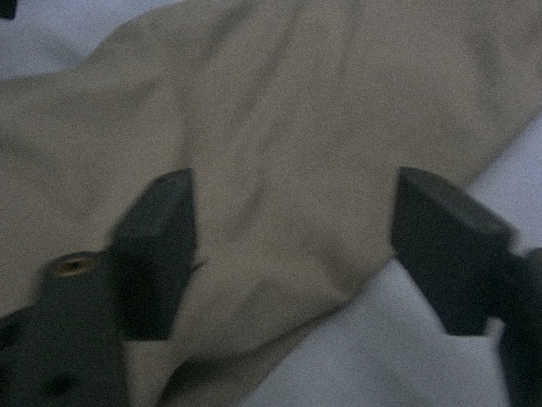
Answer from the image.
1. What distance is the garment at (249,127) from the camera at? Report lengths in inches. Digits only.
7.2
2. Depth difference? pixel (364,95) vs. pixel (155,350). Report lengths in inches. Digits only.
2.1
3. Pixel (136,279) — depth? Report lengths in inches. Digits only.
2.7
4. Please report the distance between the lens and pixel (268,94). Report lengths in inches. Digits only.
7.6
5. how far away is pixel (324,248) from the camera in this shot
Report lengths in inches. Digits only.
5.7
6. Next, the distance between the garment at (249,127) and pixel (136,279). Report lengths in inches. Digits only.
5.0
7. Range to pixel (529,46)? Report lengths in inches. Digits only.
7.0
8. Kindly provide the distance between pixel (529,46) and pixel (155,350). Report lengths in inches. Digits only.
8.4
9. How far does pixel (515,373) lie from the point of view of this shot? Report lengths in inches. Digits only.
2.5
